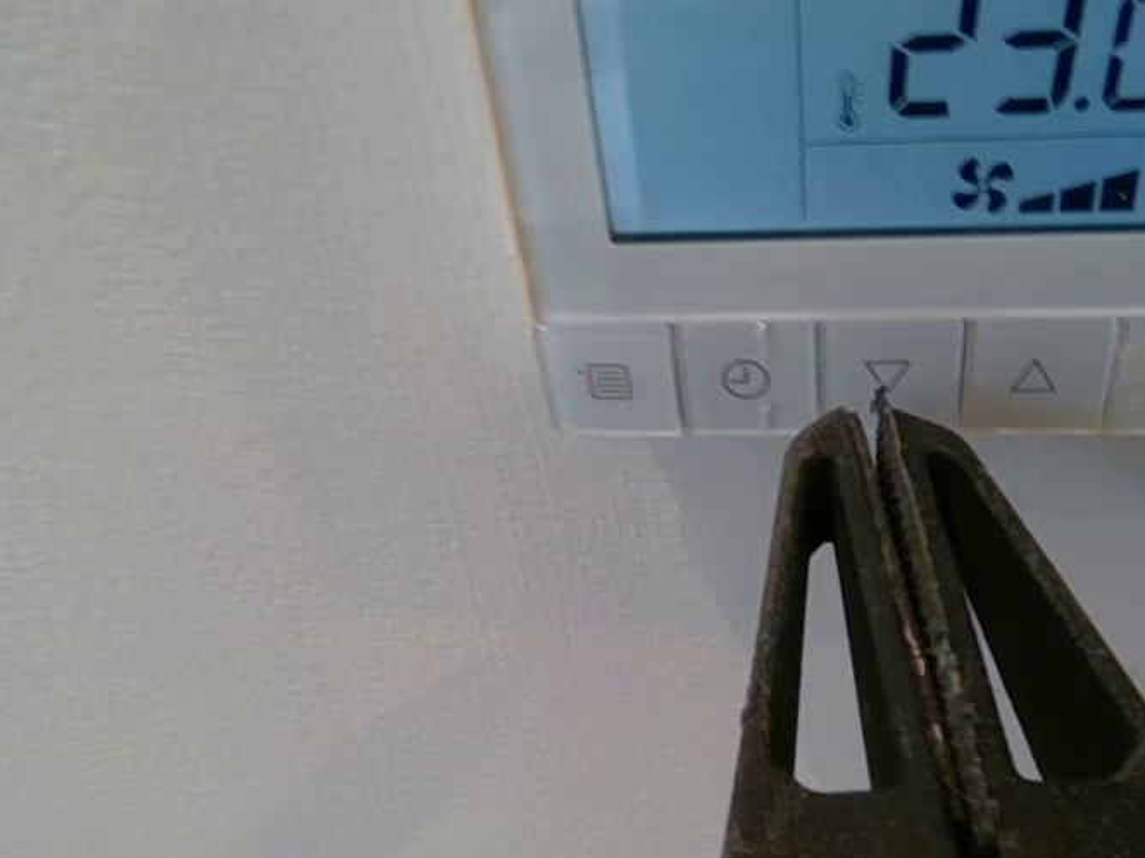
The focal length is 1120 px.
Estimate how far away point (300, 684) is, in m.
0.189
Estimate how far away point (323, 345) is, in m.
0.151
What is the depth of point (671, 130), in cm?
11.2
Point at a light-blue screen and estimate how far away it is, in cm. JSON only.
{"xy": [925, 47], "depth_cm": 10.5}
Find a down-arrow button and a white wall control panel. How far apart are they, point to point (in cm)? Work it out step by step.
Down-arrow button: pixel (899, 354), depth ≈ 12.4 cm
White wall control panel: pixel (932, 288), depth ≈ 11.9 cm
Offset across the image ≈ 0.7 cm
Depth offset = 12.4 - 11.9 = 0.5 cm
Straight-line distance = √(offset across the image² + depth offset²) = √(0.7² + 0.5²) = 0.9 cm
